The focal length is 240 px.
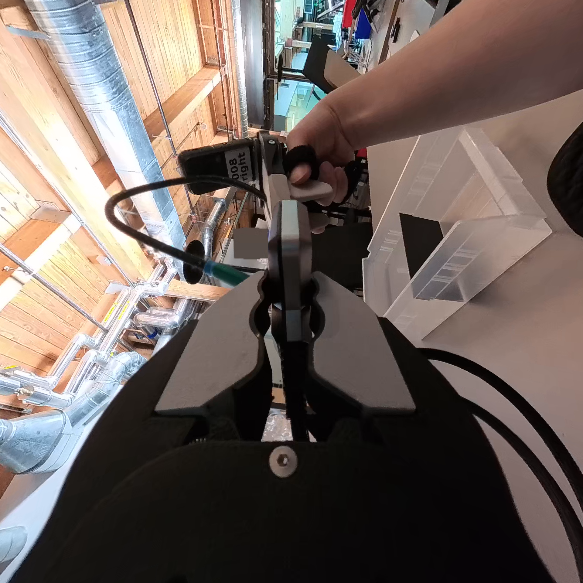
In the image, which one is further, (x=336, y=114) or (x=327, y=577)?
(x=336, y=114)

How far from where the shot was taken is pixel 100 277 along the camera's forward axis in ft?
10.279

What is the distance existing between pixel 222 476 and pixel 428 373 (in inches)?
2.39

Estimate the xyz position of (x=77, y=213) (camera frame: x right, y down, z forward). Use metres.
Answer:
(-2.010, -0.736, 2.301)

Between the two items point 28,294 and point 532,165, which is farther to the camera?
point 28,294

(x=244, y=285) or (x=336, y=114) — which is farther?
(x=336, y=114)

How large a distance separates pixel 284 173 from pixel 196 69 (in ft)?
20.395

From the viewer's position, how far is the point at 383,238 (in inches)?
20.46

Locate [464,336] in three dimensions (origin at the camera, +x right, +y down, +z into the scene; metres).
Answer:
(0.248, 0.065, 0.352)

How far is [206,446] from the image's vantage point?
0.172 ft

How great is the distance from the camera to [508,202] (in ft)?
0.811

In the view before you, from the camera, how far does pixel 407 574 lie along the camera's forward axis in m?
0.037

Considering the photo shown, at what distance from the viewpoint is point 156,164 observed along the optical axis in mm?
2579

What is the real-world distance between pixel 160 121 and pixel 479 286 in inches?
176.55

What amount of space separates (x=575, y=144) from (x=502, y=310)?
0.567 ft

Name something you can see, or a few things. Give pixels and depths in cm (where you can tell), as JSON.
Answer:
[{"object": "grey metal HDMI switch", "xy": [292, 249], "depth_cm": 9.2}, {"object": "clear plastic bin", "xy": [473, 252]}, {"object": "plug", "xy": [227, 273], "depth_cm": 15.2}]

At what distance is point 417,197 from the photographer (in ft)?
1.428

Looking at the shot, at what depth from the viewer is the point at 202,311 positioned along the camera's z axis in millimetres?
4748
